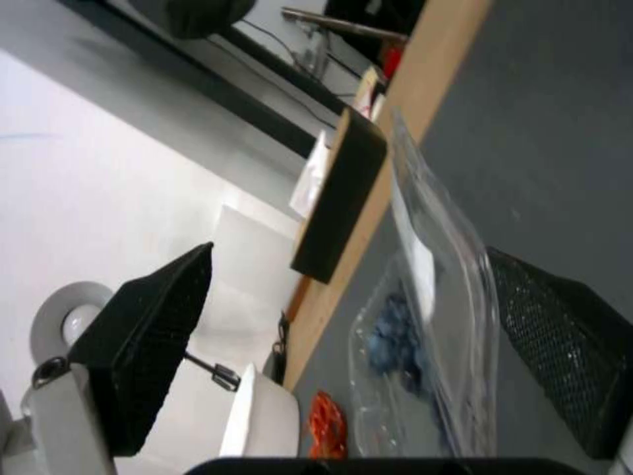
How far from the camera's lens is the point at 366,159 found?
1.681ft

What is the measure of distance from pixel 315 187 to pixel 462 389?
0.400m

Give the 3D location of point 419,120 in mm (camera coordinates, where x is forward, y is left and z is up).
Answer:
(436, -143, 126)

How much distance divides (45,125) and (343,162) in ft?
2.007

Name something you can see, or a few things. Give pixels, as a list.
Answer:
- lid (448, 316)

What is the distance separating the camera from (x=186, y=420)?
104.1 cm

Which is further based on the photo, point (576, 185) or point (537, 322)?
point (576, 185)

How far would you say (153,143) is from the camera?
65.5 centimetres

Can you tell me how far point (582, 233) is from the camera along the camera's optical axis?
0.178 m

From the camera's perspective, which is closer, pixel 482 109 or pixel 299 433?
pixel 482 109

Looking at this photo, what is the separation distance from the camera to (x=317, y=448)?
1.303 ft

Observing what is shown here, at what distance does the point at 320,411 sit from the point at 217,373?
17.12 inches

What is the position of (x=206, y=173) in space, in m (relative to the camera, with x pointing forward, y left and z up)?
(0.684, 0.236, 0.111)

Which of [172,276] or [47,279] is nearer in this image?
[172,276]

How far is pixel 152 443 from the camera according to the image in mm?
1073

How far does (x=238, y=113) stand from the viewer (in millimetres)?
761

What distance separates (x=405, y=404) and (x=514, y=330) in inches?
7.93

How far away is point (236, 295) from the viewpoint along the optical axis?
82.6 centimetres
